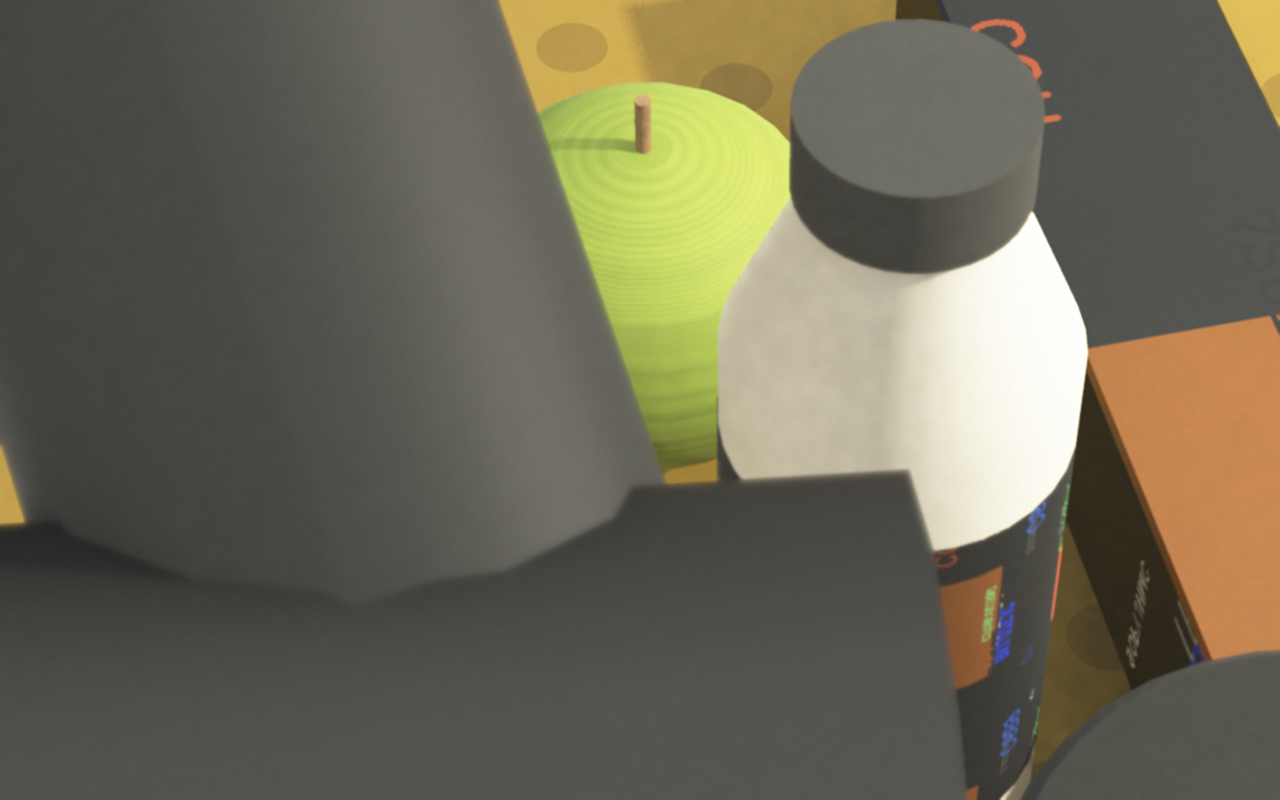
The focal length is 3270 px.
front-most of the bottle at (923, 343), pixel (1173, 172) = bottle at (923, 343)
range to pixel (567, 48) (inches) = 23.3
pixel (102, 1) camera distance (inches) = 9.9
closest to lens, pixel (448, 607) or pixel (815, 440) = pixel (448, 607)
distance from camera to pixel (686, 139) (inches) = 19.6
